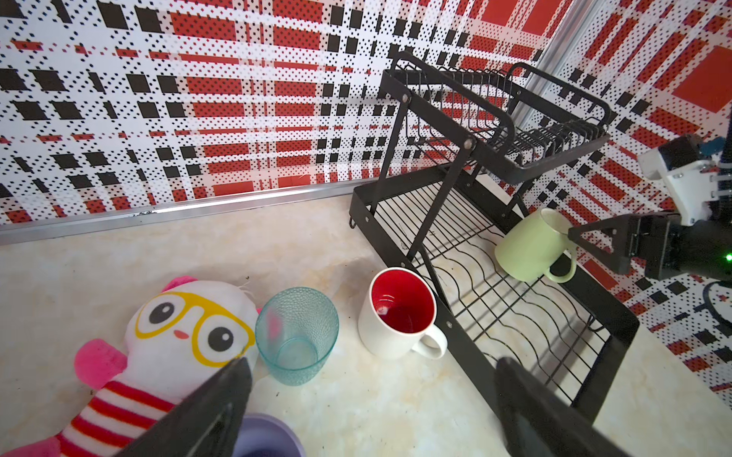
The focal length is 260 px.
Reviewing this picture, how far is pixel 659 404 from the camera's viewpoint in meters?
0.381

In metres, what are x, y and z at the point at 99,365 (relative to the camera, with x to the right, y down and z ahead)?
(-0.219, 0.105, 0.215)

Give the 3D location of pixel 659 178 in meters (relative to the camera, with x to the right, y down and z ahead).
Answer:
(0.344, -0.055, 0.294)

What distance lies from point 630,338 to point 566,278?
0.118 metres

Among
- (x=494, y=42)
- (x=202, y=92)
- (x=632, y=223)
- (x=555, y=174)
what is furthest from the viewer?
(x=555, y=174)

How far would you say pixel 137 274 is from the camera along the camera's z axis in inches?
13.50

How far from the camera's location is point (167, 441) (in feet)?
0.204

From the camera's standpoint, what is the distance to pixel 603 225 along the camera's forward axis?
12.52 inches

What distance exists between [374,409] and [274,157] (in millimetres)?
420

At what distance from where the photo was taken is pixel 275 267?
1.291ft

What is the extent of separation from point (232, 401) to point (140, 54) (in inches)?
15.95

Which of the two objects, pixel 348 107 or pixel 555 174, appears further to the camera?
pixel 555 174

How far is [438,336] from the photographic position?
1.007ft

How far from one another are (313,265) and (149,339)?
21.3cm

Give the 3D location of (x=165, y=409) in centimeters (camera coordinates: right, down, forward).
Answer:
(-16.7, 14.1, 21.7)

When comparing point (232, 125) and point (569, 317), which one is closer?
point (232, 125)

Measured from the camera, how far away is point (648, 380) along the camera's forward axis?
0.404m

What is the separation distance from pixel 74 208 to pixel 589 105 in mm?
963

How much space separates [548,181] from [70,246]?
3.025 feet

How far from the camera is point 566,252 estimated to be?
1.313 feet

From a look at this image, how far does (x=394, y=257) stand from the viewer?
388mm

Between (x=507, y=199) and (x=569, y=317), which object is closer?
(x=569, y=317)

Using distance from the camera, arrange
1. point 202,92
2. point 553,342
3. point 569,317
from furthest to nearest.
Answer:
point 569,317, point 553,342, point 202,92
